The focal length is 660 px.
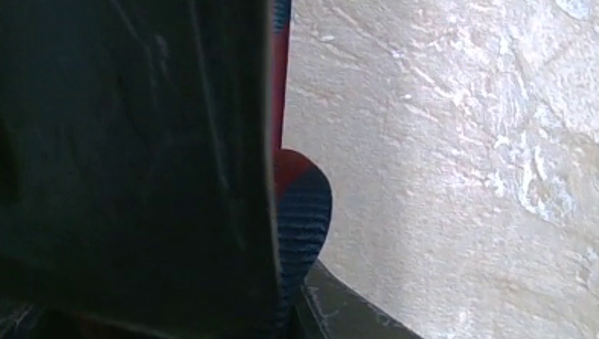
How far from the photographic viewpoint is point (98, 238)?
7.2 centimetres

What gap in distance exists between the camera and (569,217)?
0.164 m

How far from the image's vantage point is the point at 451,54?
159 millimetres

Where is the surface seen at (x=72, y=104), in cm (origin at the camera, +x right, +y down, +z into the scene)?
(-2.3, -0.6, 6.3)

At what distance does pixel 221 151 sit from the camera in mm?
73

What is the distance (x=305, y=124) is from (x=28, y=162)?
9.6cm

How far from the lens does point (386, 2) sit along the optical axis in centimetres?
15.7

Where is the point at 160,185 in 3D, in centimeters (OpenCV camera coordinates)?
(-1.5, 0.2, 7.2)

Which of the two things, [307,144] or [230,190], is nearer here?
[230,190]

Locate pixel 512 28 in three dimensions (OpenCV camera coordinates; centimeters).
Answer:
(5.0, -3.4, 16.1)

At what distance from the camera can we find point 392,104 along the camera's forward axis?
0.158m

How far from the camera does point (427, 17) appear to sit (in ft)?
0.518

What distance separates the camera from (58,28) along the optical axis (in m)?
0.059

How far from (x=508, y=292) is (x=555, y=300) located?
11 mm

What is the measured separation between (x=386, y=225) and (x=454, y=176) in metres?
0.020

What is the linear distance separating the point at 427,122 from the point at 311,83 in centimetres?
2.9

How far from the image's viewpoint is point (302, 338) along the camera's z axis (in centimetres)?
8.5

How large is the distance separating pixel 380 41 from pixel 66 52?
10.7cm

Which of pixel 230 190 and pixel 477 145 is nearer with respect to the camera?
pixel 230 190
